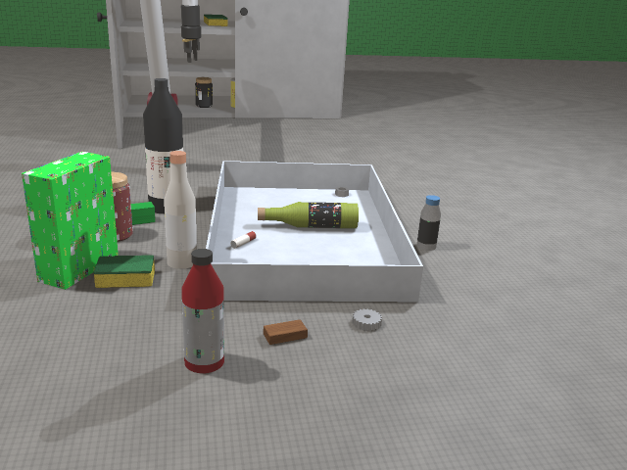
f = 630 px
In this picture, how far from the camera is the block at (x=285, y=332) (m)?
Answer: 1.03 m
does the bottle at (x=429, y=223) sit further than 0.8 m away from the lens
Write 1 for yes and 0 for no.
Answer: 1
how far away is pixel (x=188, y=236) from the camera in this shot
[m]
Answer: 1.23 m
Report the point-to-point distance between the block at (x=285, y=332) and the bottle at (x=429, y=223). [m]
Answer: 0.48 m
distance from camera to pixel (x=367, y=216) (m)?
Answer: 1.54 m
Check whether pixel (x=221, y=231) lies at a greater depth than pixel (x=591, y=354). Write 1 for yes and 0 for no.
Answer: 1
Give me the direct distance from pixel (x=591, y=354) to pixel (x=27, y=242). [m]
Answer: 1.12 m
